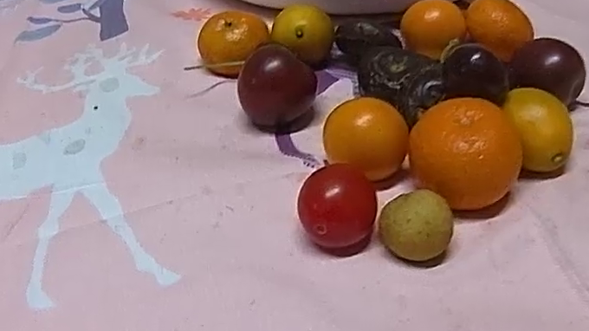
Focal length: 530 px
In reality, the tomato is 0.029 metres wide.
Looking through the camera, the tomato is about 0.187 metres away.
